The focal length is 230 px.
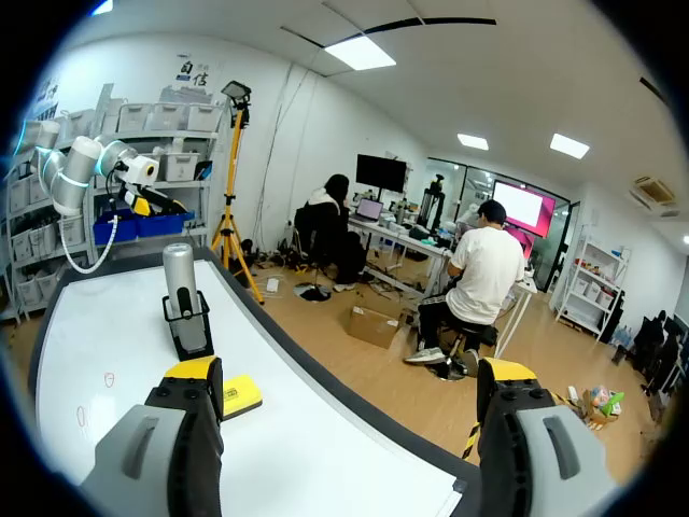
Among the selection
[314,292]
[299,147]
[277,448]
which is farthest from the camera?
[299,147]

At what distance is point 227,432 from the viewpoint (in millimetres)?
207

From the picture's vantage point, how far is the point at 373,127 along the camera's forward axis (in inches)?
139.38

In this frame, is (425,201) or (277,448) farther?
(425,201)

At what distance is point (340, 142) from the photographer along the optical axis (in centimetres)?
314.9

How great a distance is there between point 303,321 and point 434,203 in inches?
134.01

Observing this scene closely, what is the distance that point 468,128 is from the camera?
3174 millimetres

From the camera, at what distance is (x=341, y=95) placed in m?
2.766

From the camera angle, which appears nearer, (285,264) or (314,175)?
(285,264)

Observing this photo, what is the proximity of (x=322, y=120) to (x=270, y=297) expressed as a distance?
248.1cm

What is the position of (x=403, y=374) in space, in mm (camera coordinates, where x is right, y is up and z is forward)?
(359, -748, 1379)

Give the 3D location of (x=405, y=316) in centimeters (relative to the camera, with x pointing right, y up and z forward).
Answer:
(51.9, -49.3, 205.4)

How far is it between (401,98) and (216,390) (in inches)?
154.77

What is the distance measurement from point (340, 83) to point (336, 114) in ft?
1.824

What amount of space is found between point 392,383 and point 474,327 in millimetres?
647

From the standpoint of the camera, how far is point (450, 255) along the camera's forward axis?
1.629 metres

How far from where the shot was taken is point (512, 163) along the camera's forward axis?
12.732 ft

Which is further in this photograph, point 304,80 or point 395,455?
point 304,80

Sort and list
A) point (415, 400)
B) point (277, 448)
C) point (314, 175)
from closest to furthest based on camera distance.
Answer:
point (277, 448) < point (415, 400) < point (314, 175)

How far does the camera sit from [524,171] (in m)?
3.917

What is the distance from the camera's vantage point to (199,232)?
1.628 metres

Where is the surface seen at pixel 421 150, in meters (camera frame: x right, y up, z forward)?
(1.831, 2.904, 5.110)

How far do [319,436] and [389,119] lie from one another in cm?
473.9
